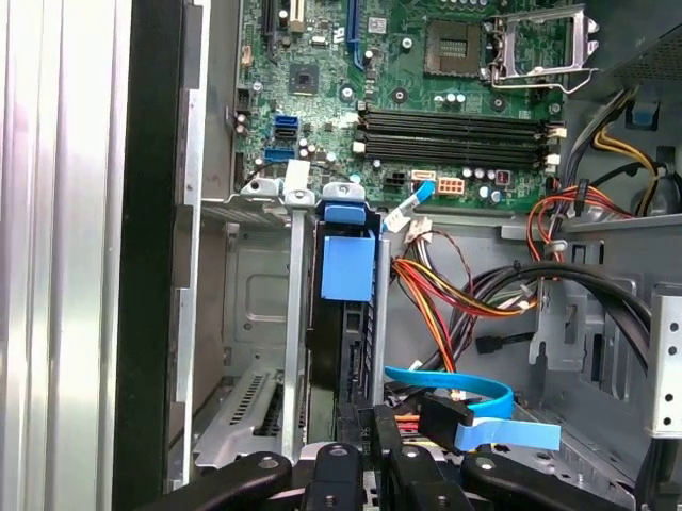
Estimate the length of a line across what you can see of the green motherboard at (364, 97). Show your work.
Physical size ≈ 24.4 cm
Endpoints: (237, 92), (561, 106)
Size in the image = √((561 − 237)² + (106 − 92)²) = 324 px
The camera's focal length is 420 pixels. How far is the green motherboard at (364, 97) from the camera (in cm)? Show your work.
Depth = focal length × physical size / size in the image = 420 × 24.4 / 324 = 31.6 cm
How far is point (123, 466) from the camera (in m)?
0.16
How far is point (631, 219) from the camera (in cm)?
23.3
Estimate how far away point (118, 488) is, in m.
0.16
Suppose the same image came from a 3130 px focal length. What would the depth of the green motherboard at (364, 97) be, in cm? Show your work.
Depth = focal length × physical size / size in the image = 3130 × 24.4 / 324 = 235.7 cm
